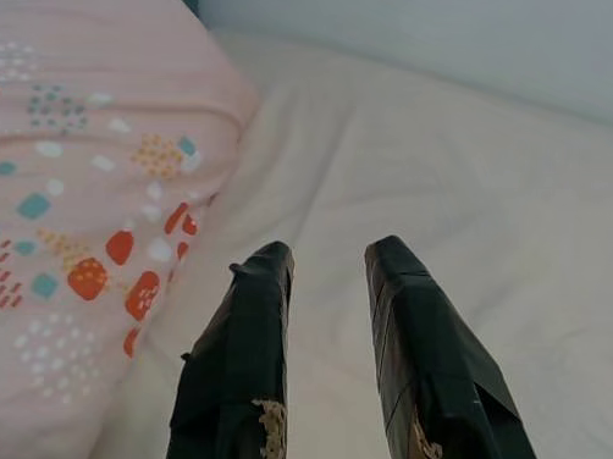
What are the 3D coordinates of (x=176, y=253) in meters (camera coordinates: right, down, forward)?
(-0.124, 0.022, 0.466)

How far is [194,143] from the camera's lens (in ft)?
1.629

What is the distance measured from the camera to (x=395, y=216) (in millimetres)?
599

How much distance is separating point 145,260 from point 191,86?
0.201 metres

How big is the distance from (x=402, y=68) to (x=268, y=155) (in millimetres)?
379

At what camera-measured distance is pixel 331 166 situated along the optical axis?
659 millimetres

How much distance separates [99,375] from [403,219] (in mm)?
375

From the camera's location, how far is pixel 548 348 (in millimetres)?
491

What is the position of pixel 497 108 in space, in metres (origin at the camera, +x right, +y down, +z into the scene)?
(0.318, -0.204, 0.836)

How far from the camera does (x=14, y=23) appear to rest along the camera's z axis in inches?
16.18

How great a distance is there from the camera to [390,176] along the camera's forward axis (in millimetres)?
658

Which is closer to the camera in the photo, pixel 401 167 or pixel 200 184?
pixel 200 184

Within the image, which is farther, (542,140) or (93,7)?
(542,140)

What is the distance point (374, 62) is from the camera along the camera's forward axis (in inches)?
34.75

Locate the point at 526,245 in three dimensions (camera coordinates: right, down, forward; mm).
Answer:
(254, 18, 590)

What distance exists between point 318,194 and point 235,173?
0.110 metres

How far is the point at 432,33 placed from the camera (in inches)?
33.79

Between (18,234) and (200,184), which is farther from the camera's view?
(200,184)

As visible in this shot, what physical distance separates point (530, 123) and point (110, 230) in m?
0.694

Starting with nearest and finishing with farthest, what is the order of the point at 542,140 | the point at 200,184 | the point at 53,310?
the point at 53,310 → the point at 200,184 → the point at 542,140

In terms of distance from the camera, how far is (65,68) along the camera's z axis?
1.374 ft

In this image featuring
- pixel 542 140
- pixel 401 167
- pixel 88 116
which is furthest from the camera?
pixel 542 140

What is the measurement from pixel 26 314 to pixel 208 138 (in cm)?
26.0
